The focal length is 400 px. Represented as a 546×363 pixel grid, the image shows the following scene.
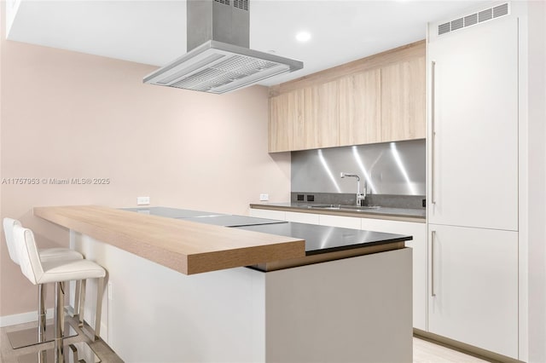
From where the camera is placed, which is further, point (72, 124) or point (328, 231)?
point (72, 124)

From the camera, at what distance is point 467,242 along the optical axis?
9.50 ft

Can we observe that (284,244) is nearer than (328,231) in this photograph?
Yes

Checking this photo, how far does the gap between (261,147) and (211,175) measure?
2.67 ft

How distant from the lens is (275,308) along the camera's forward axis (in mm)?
1398

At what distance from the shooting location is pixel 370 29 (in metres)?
3.26

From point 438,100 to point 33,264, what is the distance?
3.04m

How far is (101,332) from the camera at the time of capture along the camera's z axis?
3.06m

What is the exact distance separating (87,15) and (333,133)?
2552 mm

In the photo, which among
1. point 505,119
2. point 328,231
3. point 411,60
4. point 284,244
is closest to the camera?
point 284,244

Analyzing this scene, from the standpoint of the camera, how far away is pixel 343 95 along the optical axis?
166 inches

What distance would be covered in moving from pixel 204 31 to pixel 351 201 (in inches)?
109

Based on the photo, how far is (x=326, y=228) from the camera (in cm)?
216

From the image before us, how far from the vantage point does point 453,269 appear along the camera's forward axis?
2.97 metres

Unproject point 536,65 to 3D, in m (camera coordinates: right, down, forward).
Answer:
(1.67, -0.74, 2.55)

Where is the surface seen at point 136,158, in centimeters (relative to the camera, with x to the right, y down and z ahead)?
(-141, -23, 416)

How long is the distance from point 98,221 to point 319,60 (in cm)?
276

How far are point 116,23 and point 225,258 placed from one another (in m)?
2.62

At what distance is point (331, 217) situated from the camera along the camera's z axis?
3867mm

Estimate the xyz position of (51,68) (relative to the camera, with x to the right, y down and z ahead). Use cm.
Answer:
(-204, -104, 370)

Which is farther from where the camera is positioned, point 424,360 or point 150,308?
point 424,360

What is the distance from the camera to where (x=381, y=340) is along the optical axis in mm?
1762

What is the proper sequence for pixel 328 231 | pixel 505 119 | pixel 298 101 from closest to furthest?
pixel 328 231
pixel 505 119
pixel 298 101
